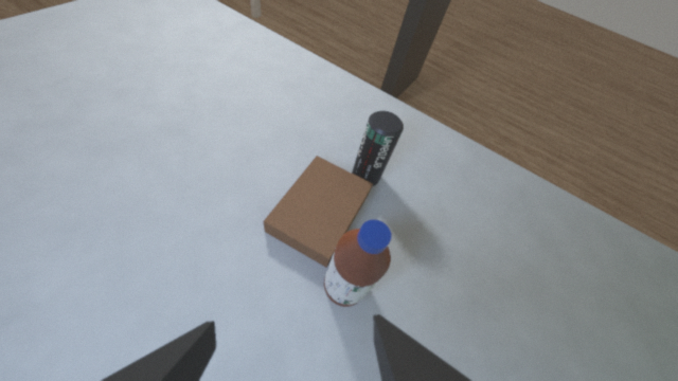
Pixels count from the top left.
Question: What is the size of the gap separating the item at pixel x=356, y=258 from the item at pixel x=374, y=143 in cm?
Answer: about 14.3 centimetres

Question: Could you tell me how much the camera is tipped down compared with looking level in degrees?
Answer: about 55 degrees

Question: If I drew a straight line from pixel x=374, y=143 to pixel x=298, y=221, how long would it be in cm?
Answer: about 15.8 centimetres

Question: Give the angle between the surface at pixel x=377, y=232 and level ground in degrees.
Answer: about 0 degrees

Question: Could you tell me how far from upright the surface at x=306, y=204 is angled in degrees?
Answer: about 90 degrees

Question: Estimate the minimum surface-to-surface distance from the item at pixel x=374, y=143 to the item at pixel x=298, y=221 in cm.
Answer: about 0.9 centimetres

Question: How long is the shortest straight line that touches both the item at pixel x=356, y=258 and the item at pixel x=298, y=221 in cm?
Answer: about 0.4 centimetres

